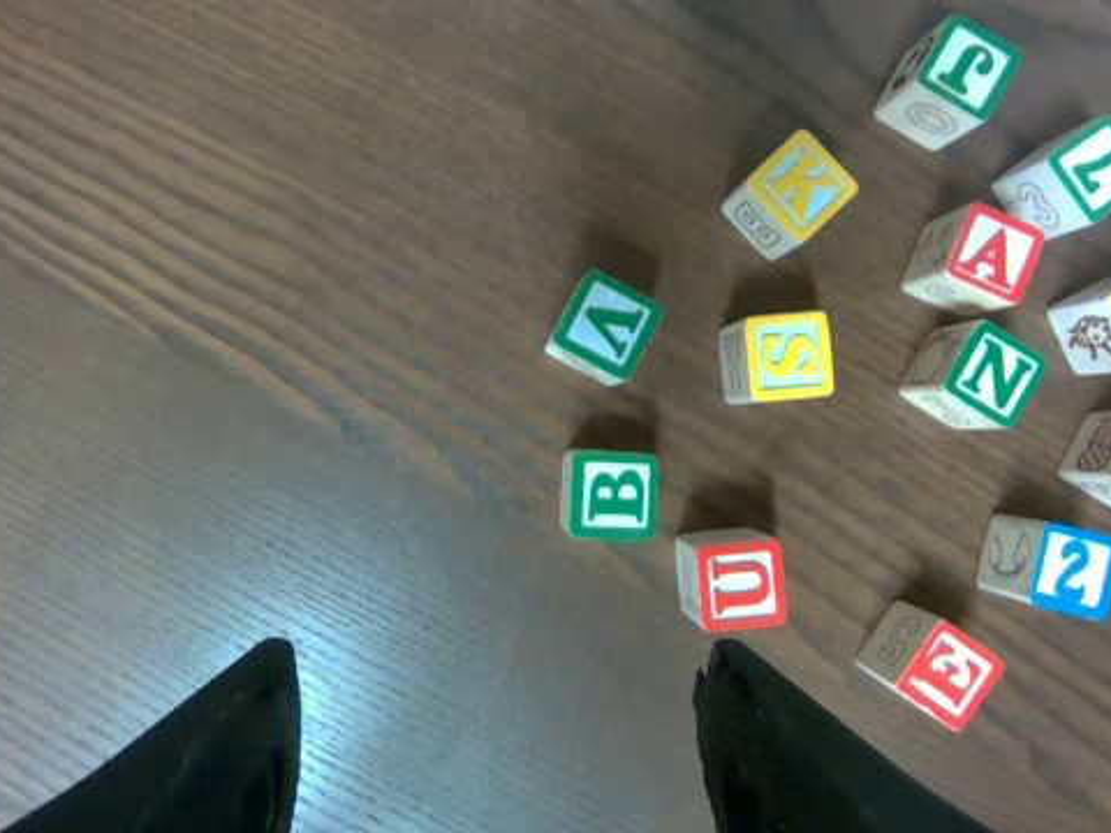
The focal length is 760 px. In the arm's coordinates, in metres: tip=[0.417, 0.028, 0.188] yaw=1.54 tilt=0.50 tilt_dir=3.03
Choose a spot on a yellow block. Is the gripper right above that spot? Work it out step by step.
Yellow block: pixel (804, 186)
Where the gripper would land: (467, 527)
Error right in the picture ≈ 0.117 m
Error up in the picture ≈ 0.125 m
Picture right, in the arm's axes = (cos(yaw), sin(yaw)) = (cos(1.54), sin(1.54)) = (0.031, 1.000)
Picture up, in the arm's axes = (-sin(yaw), cos(yaw)) = (-1.000, 0.031)
Move = error right × picture right + error up × picture up = 0.117 × (0.031, 1.000) + 0.125 × (-1.000, 0.031) = (-0.121, 0.121) m
Target = tip + move = (0.417, 0.028) + (-0.121, 0.121) = (0.296, 0.149) m
Length of the move = √((-0.121)² + 0.121²) = 0.171 m
Lined up (within 0.02 m)? 0.171 ≥ 0.02, so no
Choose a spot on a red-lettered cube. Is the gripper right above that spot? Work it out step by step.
Red-lettered cube: pixel (968, 276)
Where the gripper would land: (467, 527)
Error right in the picture ≈ 0.176 m
Error up in the picture ≈ 0.093 m
Picture right, in the arm's axes = (cos(yaw), sin(yaw)) = (cos(1.54), sin(1.54)) = (0.031, 1.000)
Picture up, in the arm's axes = (-sin(yaw), cos(yaw)) = (-1.000, 0.031)
Move = error right × picture right + error up × picture up = 0.176 × (0.031, 1.000) + 0.093 × (-1.000, 0.031) = (-0.088, 0.179) m
Target = tip + move = (0.417, 0.028) + (-0.088, 0.179) = (0.329, 0.207) m
Length of the move = √((-0.088)² + 0.179²) = 0.199 m
Lined up (within 0.02 m)? 0.199 ≥ 0.02, so no
